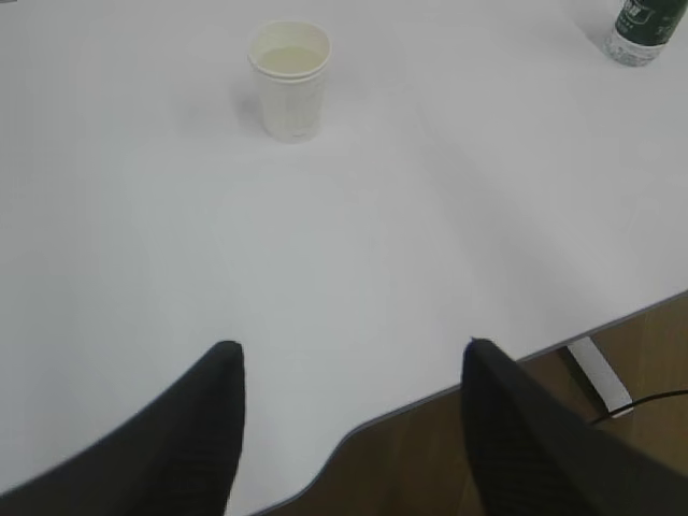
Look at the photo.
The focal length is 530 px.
I'm about to grab the cup near (x=288, y=79). How wide is it? Give it in cm. A rough figure will do.

6

What would a ruler say the cup near (x=288, y=79) is, lengthwise? Give it in cm. A rough figure will do.

10

